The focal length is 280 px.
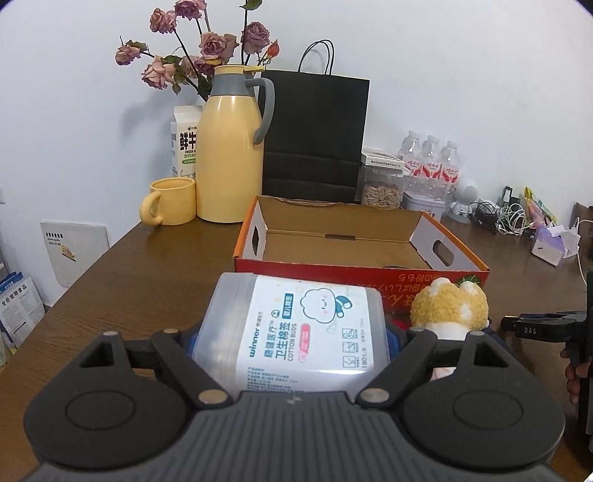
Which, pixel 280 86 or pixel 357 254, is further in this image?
pixel 280 86

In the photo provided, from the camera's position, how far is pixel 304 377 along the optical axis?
94 mm

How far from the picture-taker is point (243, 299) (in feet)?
0.380

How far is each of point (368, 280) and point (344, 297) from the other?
18.2 centimetres

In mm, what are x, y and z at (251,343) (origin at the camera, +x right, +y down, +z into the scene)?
(-17, 36, 100)

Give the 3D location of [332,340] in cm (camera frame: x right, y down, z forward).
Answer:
(1.5, 3.7, 10.5)

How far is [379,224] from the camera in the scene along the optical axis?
0.513 meters

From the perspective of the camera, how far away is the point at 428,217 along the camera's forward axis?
479 millimetres

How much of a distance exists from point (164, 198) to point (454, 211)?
0.781m

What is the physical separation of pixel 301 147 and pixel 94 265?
499 millimetres

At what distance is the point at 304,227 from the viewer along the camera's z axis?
511 millimetres

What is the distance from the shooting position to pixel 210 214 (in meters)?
0.530

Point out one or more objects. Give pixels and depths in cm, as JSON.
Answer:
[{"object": "brown table", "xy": [148, 282], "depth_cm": 34.5}, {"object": "yellow thermos", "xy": [228, 156], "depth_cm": 48.2}, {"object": "yellow plush toy", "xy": [450, 310], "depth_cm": 21.6}]

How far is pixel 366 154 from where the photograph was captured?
586 mm

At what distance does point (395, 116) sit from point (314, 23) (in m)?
0.344

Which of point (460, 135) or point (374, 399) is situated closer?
point (374, 399)

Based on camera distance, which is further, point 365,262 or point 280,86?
point 280,86

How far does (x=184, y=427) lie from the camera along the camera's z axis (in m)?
0.048
